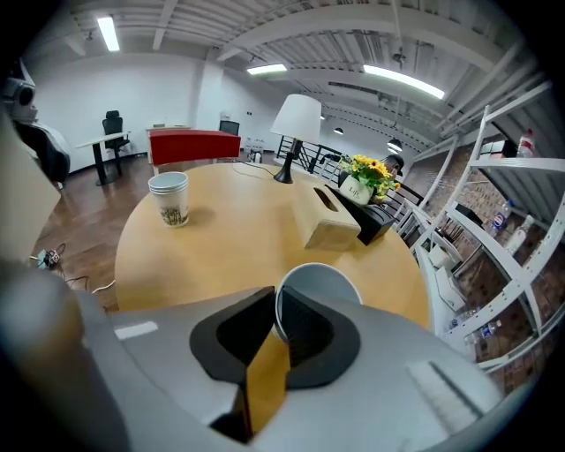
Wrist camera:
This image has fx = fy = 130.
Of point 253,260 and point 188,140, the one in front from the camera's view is point 253,260.
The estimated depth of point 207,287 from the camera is 6.6 inches.
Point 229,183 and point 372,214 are 18.7 inches apart.
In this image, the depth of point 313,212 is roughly 10.6 inches.
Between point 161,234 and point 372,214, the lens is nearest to point 161,234.
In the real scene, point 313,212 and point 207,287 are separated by 9.1 inches, point to point.
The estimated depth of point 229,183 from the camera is 17.3 inches.
